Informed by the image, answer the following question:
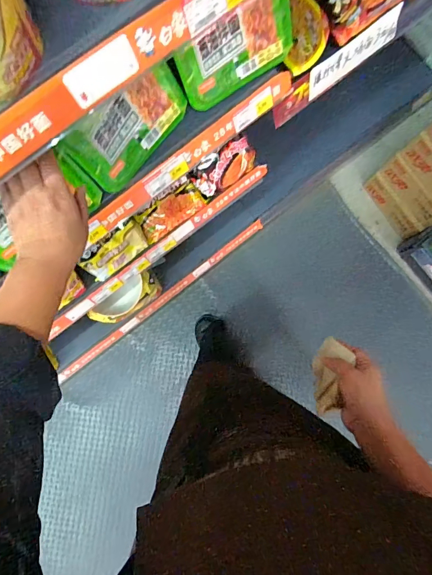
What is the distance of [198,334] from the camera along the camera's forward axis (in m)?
1.39

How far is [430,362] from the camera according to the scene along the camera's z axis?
1.79m

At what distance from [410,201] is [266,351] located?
74.8 cm

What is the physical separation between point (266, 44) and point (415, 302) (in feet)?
4.39

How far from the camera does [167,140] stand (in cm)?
56.3

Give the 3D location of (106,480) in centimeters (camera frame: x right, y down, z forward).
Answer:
(-40.6, 71.4, 137.1)

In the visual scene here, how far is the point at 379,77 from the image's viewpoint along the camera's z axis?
1.28 m

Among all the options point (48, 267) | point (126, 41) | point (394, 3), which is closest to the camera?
point (126, 41)

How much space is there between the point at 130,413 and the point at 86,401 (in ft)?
0.56

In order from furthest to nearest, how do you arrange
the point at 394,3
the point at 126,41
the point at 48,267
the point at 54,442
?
the point at 54,442, the point at 394,3, the point at 48,267, the point at 126,41

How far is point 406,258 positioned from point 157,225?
1077mm

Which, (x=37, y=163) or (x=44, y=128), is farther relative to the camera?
(x=37, y=163)

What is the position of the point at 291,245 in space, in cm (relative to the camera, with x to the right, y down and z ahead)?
(30.9, -17.4, 152.4)

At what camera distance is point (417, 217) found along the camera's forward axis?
132.6cm

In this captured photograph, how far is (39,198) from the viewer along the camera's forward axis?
385 millimetres

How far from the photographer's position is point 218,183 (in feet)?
2.71

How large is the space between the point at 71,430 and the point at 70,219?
120.1 cm

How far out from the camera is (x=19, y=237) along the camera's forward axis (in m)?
0.39

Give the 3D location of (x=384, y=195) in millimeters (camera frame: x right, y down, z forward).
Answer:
(639, -351, 1408)

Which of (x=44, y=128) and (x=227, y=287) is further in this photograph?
(x=227, y=287)

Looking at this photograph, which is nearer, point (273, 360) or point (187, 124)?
point (187, 124)

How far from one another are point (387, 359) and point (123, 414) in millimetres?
1356

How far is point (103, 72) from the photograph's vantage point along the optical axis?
0.33 metres
